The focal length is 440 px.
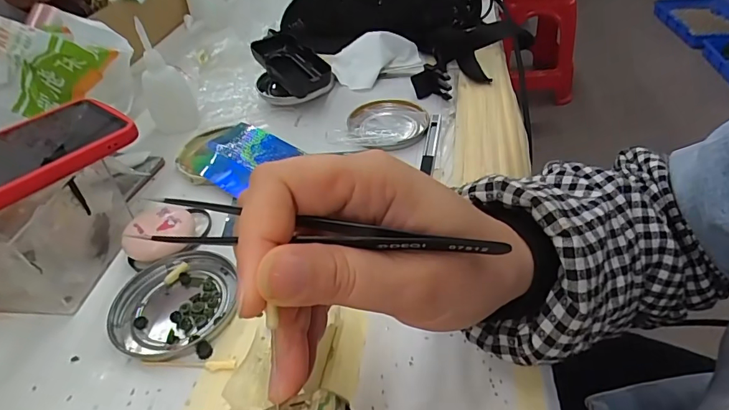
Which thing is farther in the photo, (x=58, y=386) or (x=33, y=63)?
(x=33, y=63)

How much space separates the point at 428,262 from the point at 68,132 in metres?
0.402

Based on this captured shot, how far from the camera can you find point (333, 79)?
0.514 meters

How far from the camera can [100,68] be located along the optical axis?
423 millimetres

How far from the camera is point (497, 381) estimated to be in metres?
0.243

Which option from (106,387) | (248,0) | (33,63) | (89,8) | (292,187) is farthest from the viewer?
(248,0)

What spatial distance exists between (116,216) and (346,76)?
289 mm

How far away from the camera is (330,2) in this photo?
0.609 m

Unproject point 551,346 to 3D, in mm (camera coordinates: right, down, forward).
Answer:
(87, 66, 204)

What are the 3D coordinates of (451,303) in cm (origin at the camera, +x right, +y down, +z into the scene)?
(3.1, 3.5, 15.8)

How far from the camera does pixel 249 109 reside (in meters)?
0.480

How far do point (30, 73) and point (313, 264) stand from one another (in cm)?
36.8

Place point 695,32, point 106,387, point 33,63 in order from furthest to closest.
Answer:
1. point 695,32
2. point 33,63
3. point 106,387

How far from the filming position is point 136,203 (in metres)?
0.393

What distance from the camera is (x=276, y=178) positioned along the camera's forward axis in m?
0.143

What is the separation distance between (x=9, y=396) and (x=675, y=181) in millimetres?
430

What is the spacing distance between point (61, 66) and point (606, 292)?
0.456 metres

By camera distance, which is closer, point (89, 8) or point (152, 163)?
point (152, 163)

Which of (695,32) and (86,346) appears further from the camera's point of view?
(695,32)

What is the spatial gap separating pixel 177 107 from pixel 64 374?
0.262 meters

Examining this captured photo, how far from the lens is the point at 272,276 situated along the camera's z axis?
0.426 ft

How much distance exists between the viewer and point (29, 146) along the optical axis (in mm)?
408

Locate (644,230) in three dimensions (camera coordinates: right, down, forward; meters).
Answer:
(0.173, 0.016, 0.265)
